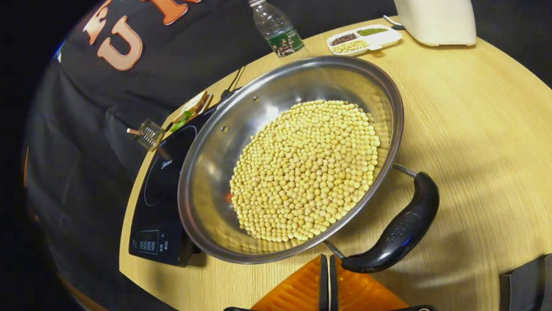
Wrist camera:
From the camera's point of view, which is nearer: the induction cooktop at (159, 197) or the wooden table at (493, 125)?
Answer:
wooden table
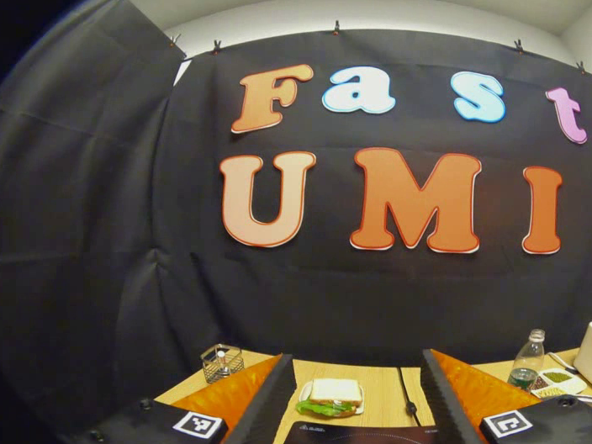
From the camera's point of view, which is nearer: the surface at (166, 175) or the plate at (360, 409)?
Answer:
plate at (360, 409)
